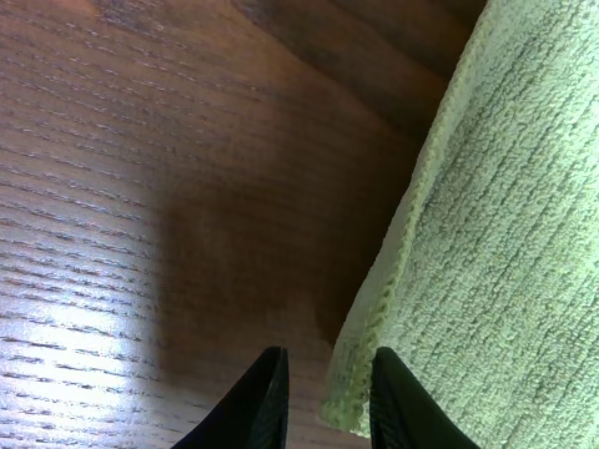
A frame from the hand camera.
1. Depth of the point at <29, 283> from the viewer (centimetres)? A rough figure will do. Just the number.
10
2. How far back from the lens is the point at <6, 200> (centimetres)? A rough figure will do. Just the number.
10
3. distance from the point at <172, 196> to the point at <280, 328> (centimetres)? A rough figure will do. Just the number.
5
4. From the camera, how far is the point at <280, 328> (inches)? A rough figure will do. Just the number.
5
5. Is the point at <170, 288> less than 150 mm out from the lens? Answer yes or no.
yes
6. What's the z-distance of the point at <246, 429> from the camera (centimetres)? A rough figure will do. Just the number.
6
